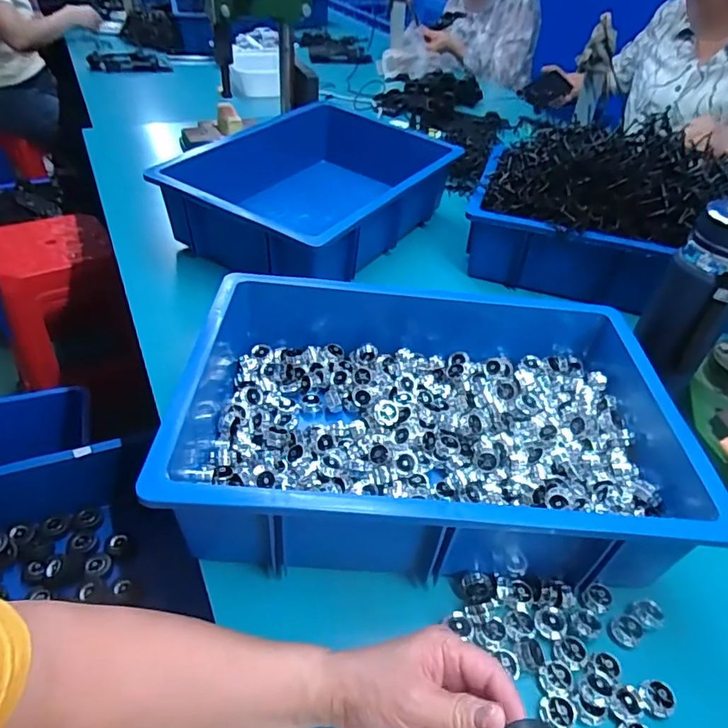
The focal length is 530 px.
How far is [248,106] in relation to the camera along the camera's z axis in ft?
5.76

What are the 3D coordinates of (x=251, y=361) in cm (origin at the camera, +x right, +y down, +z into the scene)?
(-12.7, 0.0, 59.7)

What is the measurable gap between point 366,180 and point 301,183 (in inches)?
5.28

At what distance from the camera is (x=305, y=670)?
328 mm

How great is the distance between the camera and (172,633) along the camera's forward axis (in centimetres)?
33.9

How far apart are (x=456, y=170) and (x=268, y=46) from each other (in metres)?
1.32

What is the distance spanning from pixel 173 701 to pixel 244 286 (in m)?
0.42

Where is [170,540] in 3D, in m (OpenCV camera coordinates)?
(-0.300, 0.277, 0.807)

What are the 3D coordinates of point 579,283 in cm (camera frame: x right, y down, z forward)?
(33.1, -12.0, 82.3)

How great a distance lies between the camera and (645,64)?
1611mm

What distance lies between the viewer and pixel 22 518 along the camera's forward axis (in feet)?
2.41

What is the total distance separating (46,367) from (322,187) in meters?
1.12

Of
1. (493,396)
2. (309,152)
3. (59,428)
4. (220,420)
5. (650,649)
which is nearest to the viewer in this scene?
(650,649)

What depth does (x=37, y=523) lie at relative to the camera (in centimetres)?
74.4

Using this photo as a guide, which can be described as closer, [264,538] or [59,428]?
[264,538]

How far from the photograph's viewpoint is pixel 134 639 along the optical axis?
331mm

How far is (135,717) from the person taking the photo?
312 mm

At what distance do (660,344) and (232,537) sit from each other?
51.3 cm

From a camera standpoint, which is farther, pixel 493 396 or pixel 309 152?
pixel 309 152

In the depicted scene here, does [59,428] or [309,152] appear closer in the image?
[309,152]

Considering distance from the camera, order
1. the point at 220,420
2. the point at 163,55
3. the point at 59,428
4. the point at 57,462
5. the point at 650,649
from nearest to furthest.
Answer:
the point at 650,649 → the point at 220,420 → the point at 57,462 → the point at 59,428 → the point at 163,55

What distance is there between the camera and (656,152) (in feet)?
2.63

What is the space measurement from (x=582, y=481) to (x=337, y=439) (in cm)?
24.0
